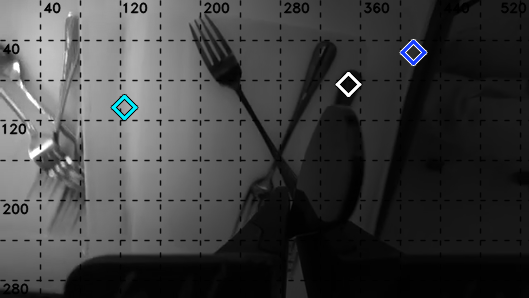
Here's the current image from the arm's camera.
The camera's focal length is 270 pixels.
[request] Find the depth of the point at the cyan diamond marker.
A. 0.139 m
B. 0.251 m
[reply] B. 0.251 m
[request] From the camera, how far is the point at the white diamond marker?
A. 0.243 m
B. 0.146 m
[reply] A. 0.243 m
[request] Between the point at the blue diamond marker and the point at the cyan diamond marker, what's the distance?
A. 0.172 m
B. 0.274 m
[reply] B. 0.274 m
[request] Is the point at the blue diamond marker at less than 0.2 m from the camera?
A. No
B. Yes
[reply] A. No
